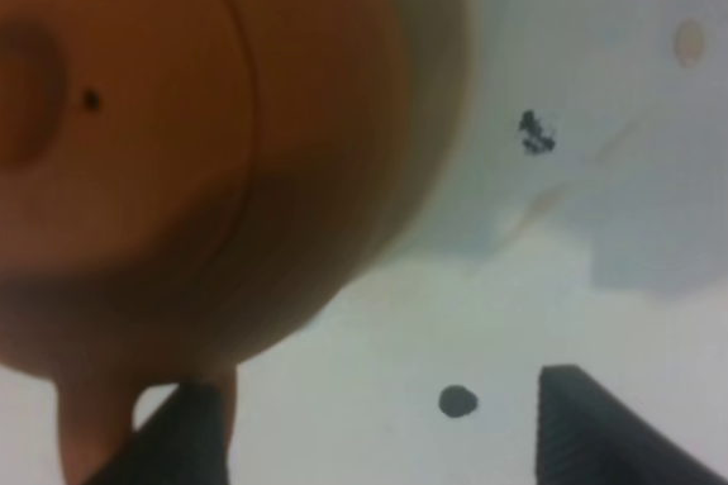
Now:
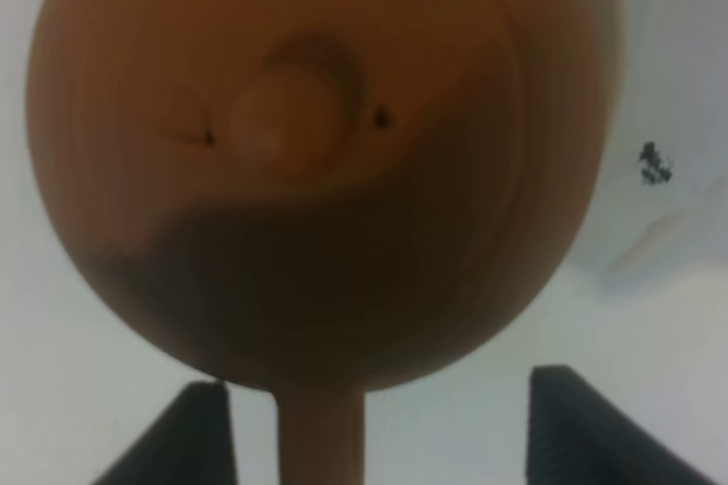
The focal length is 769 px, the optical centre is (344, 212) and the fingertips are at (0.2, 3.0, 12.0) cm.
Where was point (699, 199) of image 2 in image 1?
[587, 167]
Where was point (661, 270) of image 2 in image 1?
[553, 244]
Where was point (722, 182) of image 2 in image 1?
[611, 148]
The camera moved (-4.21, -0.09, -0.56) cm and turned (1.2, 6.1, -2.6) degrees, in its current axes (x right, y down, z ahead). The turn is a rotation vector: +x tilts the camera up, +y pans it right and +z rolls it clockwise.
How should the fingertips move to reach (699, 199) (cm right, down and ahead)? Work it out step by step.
Match in image 1: (587, 167)
Lens distortion: small
Corrected for the turn = (587, 167) rotated by (-1.2, -6.1, 2.6) degrees = (501, 193)
Disparity in x = 501 - 699 = -198 px
Pixels from centre = 501 - 344 = 157 px
Depth = (focal length * move right - pixels from centre * move ahead) / disparity = (769 * (-4.21) - 157 * (-0.56)) / (-198) = (-3237.49 - (-87.92)) / (-198) = -3149.57 / (-198) = 15.9 cm
Right of the camera = (x - centre x) * depth / focal length = (699 - 344) * 15.9 / 769 = 7.3 cm
Down from the camera = (y - centre y) * depth / focal length = (199 - 212) * 15.9 / 769 = -0.3 cm
Offset = (right, down, depth) - fingertips = (7.3, -0.3, 15.9) - (0.2, 3.0, 12.0) = (7.1, -3.3, 3.9) cm
Would the fingertips close on that exact spot? no
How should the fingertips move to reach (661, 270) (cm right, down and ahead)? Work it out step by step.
Match in image 1: (553, 244)
Lens distortion: small
Corrected for the turn = (553, 244) rotated by (-1.2, -6.1, 2.6) degrees = (465, 267)
Disparity in x = 465 - 661 = -196 px
Pixels from centre = 465 - 344 = 121 px
Depth = (focal length * move right - pixels from centre * move ahead) / disparity = (769 * (-4.21) - 121 * (-0.56)) / (-196) = (-3237.49 - (-67.76)) / (-196) = -3169.73 / (-196) = 16.2 cm
Right of the camera = (x - centre x) * depth / focal length = (661 - 344) * 16.2 / 769 = 6.7 cm
Down from the camera = (y - centre y) * depth / focal length = (270 - 212) * 16.2 / 769 = 1.2 cm
Offset = (right, down, depth) - fingertips = (6.7, 1.2, 16.2) - (0.2, 3.0, 12.0) = (6.5, -1.8, 4.2) cm
Would the fingertips close on that exact spot? no
